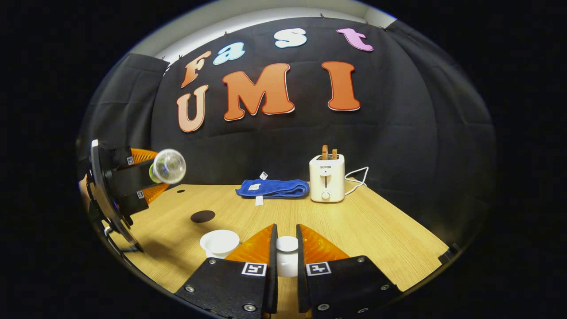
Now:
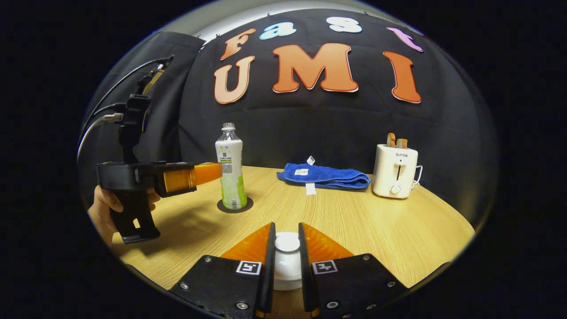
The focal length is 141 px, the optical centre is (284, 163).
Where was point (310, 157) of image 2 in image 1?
[263, 173]
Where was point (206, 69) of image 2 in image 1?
[170, 96]
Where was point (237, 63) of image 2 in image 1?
[194, 91]
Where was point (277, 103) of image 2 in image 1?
[230, 129]
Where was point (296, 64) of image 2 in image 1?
[241, 92]
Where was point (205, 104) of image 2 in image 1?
[172, 132]
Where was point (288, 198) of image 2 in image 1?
[240, 209]
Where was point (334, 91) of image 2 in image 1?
[273, 114]
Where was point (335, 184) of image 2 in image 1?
[278, 195]
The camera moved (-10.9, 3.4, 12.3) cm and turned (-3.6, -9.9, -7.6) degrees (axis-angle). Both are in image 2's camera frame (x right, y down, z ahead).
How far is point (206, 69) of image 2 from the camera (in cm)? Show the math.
Same point in image 1: (170, 96)
Lens distortion: too large to triangulate
Depth ≈ 66.1 cm
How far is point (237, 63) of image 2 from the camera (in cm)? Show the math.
Same point in image 1: (194, 91)
Lens distortion: too large to triangulate
Depth ≈ 58.3 cm
